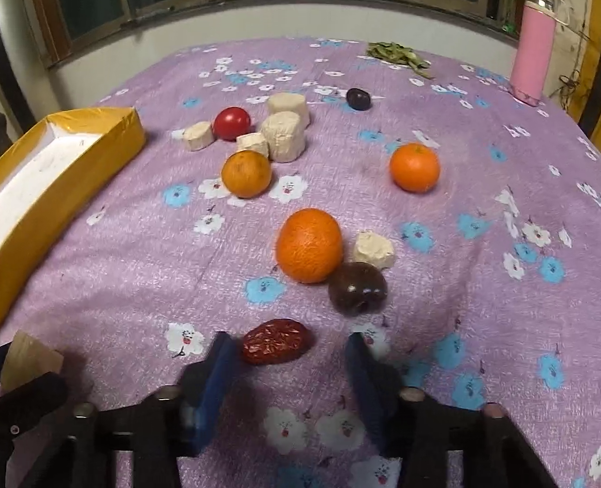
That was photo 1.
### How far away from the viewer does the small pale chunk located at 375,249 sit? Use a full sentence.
The small pale chunk located at 375,249 lies at roughly 0.141 m from the camera.

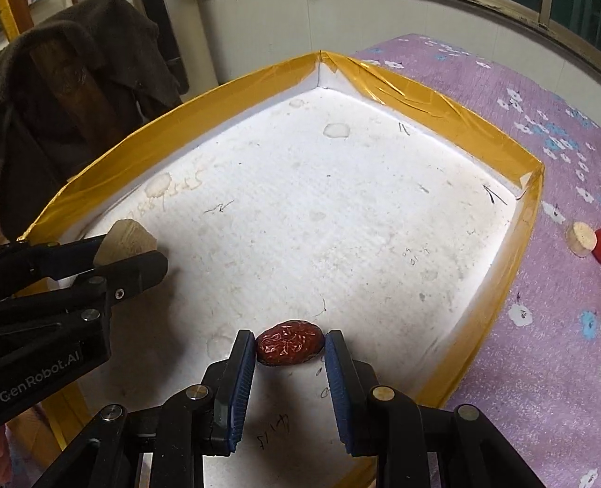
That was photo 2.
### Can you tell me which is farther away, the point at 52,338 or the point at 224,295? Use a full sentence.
In this photo, of the point at 52,338 and the point at 224,295, the more distant one is the point at 224,295.

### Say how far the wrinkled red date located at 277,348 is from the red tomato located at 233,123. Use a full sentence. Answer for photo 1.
The 3D distance between the wrinkled red date located at 277,348 and the red tomato located at 233,123 comes to 0.182 m.

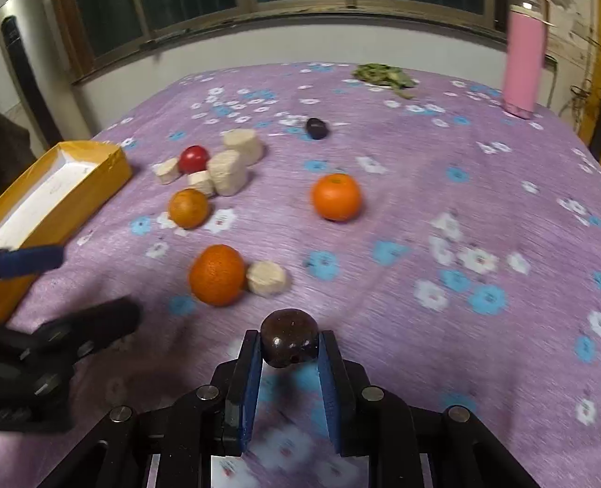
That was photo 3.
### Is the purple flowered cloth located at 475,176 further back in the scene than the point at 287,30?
No

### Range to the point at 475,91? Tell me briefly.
The depth of the point at 475,91 is 0.412 m.

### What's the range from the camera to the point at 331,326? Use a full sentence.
In this image, the depth of the point at 331,326 is roughly 0.149 m.

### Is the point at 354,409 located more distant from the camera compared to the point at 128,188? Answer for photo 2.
No

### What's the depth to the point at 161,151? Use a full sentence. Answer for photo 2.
The camera sees the point at 161,151 at a depth of 0.191 m.

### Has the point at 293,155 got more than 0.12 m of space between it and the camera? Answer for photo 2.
Yes

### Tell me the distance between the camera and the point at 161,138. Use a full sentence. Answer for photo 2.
The point at 161,138 appears at a camera distance of 0.184 m.

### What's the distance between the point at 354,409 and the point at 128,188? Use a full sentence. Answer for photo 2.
The actual distance between the point at 354,409 and the point at 128,188 is close to 0.204 m.

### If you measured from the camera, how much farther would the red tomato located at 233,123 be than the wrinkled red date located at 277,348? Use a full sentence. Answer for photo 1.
Along the viewing axis, the red tomato located at 233,123 lies beyond the wrinkled red date located at 277,348 by 0.106 m.

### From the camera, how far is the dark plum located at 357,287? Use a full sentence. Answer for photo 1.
The distance between the camera and the dark plum located at 357,287 comes out to 0.122 m.

